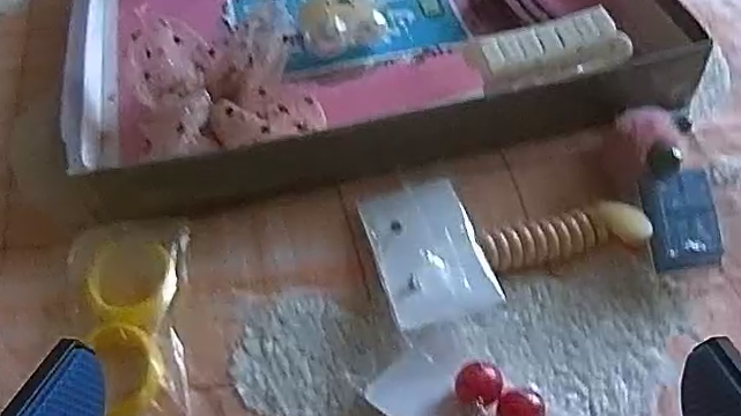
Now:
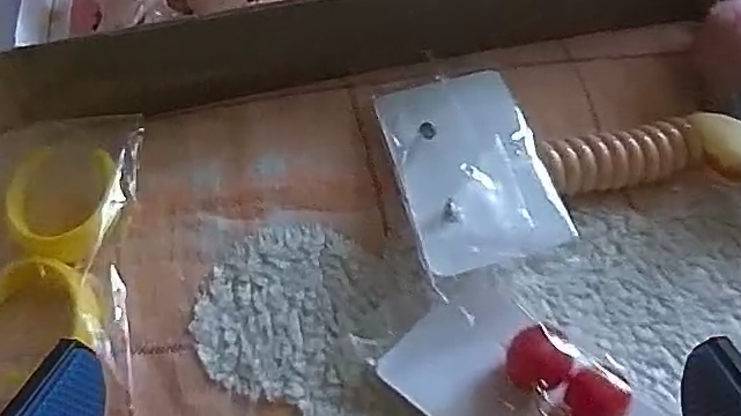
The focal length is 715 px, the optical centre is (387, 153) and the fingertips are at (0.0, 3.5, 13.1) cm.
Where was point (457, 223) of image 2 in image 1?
[418, 293]
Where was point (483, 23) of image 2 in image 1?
[440, 138]
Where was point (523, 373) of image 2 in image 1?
[466, 395]
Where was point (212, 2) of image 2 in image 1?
[236, 135]
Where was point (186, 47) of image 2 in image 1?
[218, 169]
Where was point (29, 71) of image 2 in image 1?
[99, 186]
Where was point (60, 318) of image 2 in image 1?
[138, 367]
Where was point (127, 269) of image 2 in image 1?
[182, 331]
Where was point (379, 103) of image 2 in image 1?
[361, 206]
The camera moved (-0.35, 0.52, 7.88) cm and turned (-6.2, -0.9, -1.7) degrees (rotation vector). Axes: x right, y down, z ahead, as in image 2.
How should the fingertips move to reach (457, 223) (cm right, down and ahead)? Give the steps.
Match in image 1: (418, 293)
Lens distortion: small
With the camera's turn undone = (418, 293) rotated by (6.2, 0.9, 1.7) degrees = (426, 215)
Disparity in x = 426 - 457 = -31 px
Pixels from centre = 426 - 387 = 39 px
Depth = (focal length · move right - pixels from centre · move ahead) / disparity = (715 · (-0.35) - 39 · 7.88) / (-31) = (-250.25 - 307.32) / (-31) = -557.57 / (-31) = 18.0 cm
Right of the camera = (x - centre x) · depth / focal length = (457 - 387) · 18.0 / 715 = 1.8 cm
Down from the camera = (y - centre y) · depth / focal length = (223 - 153) · 18.0 / 715 = 1.8 cm
From the fingertips = (right, down, depth) - fingertips = (1.8, 1.8, 18.0) - (0.0, 3.5, 13.1) = (1.8, -1.7, 4.9) cm
Would closing now pinch that exact spot? no
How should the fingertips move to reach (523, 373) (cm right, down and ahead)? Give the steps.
Match in image 1: (466, 395)
Lens distortion: too large to triangulate
Estimated depth ≈ 16.6 cm
Right of the camera ≈ 3.3 cm
Down from the camera ≈ 5.4 cm
From the fingertips = (right, down, depth) - fingertips = (3.3, 5.4, 16.6) - (0.0, 3.5, 13.1) = (3.3, 1.9, 3.5) cm
Would closing now pinch that exact spot? no
